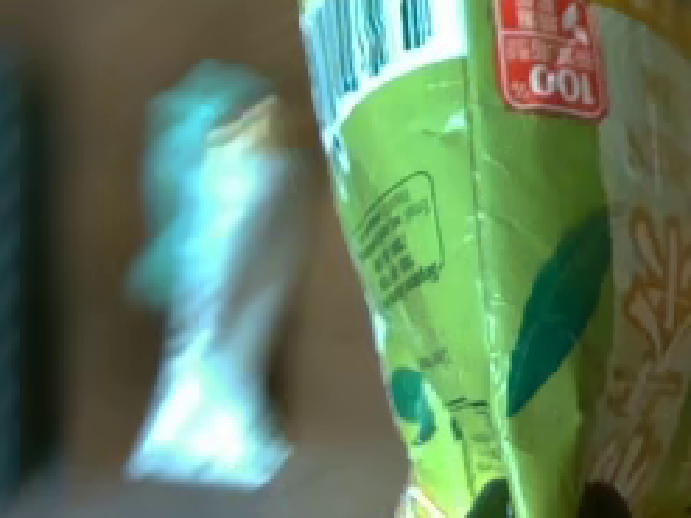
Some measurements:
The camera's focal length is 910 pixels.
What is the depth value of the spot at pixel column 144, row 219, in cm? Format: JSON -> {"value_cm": 64.1}
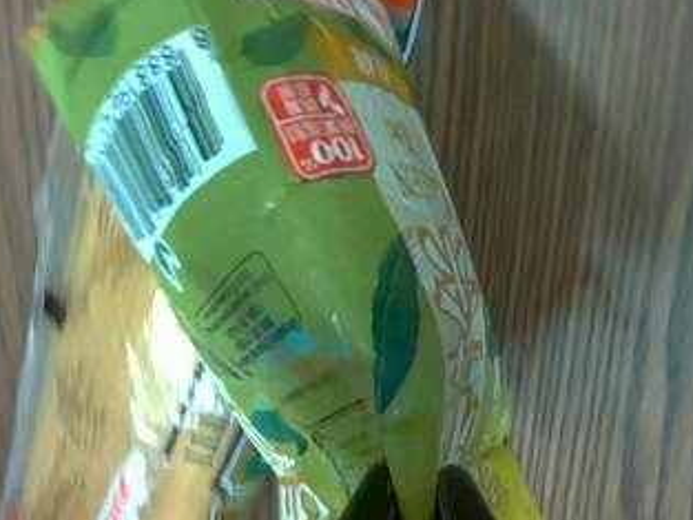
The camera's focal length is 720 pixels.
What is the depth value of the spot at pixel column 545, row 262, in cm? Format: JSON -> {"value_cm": 18.8}
